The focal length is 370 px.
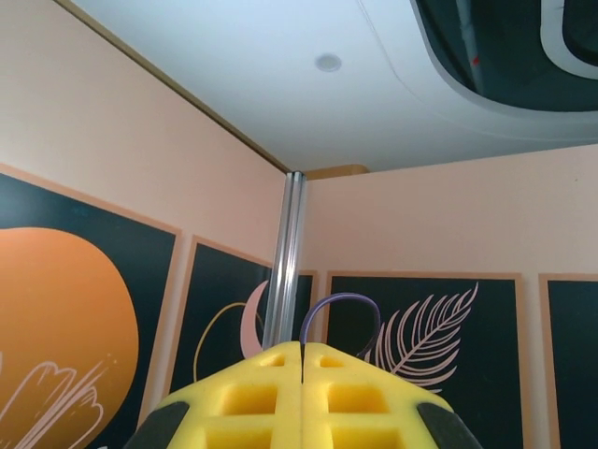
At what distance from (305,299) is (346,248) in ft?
0.426

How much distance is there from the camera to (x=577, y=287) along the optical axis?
51.4cm

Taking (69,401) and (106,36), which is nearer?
(69,401)

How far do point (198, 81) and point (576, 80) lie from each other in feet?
7.151

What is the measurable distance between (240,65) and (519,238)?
1.938 metres

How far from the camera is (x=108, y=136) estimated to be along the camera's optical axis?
45.7 centimetres

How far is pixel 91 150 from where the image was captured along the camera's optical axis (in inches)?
17.24

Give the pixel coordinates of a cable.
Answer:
(347, 296)

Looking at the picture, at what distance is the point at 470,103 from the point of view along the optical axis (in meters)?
2.158

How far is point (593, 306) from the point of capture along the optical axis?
19.63 inches

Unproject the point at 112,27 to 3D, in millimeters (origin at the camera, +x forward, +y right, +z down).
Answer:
(1965, -992, -1068)

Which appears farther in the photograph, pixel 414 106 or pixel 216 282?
pixel 414 106

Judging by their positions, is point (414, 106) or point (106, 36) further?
point (414, 106)

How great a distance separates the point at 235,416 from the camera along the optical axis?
61 mm

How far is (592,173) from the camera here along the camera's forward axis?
54.2 cm

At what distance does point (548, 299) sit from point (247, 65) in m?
1.999

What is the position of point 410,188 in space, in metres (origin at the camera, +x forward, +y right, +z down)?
(0.685, 0.210, -0.071)

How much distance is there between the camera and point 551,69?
6.540 ft
